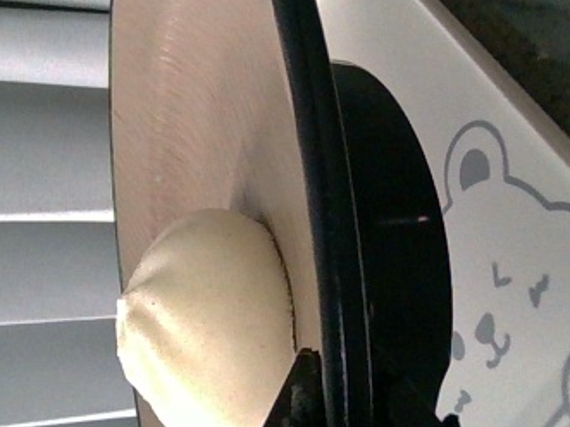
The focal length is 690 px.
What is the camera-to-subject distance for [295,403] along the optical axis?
83 mm

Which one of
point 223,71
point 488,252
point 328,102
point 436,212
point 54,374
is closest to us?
point 328,102

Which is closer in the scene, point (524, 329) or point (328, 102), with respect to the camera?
point (328, 102)

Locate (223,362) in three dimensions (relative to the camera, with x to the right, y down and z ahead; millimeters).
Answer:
(-14, 33, 149)

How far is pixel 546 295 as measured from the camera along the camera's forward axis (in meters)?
0.190

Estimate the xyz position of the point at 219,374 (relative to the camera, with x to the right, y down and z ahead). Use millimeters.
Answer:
(-14, 35, 149)

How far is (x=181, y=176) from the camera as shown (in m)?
0.229

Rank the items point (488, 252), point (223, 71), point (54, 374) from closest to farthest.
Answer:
point (223, 71), point (488, 252), point (54, 374)

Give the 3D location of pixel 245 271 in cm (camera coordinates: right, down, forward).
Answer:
(-0.9, 1.3, 15.6)

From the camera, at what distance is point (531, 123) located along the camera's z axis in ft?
0.647

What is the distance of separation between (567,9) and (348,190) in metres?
0.146

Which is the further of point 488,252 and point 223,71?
point 488,252

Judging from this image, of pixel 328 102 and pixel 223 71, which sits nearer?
pixel 328 102

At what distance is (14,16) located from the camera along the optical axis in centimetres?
36.2

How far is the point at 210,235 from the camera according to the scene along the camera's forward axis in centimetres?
16.2

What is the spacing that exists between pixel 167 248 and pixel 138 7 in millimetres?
91

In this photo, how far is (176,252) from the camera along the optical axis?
160 mm

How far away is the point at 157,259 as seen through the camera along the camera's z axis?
16.3cm

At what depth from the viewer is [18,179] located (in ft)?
1.428

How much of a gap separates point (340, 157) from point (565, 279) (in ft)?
0.426

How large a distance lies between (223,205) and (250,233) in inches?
1.73

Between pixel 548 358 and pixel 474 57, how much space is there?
0.321 feet

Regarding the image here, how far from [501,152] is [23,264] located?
40.8 centimetres
